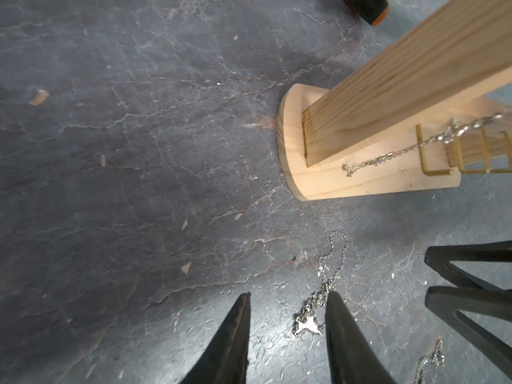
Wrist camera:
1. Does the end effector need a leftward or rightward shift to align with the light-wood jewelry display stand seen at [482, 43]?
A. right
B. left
A
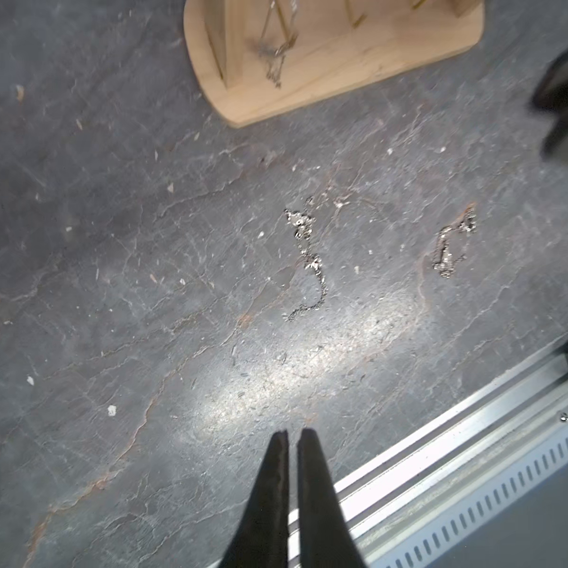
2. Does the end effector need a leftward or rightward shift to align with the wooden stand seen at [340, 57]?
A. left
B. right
B
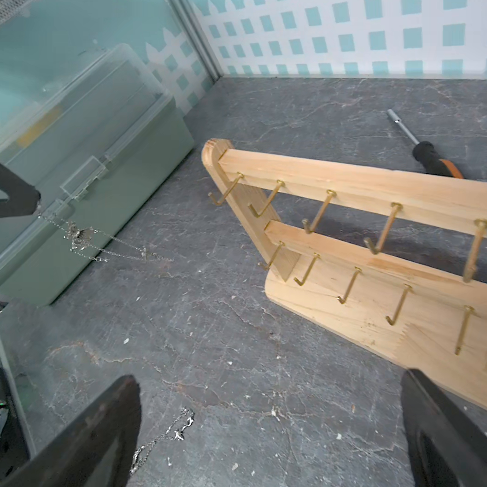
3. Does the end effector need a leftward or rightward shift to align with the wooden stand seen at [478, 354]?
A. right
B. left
A
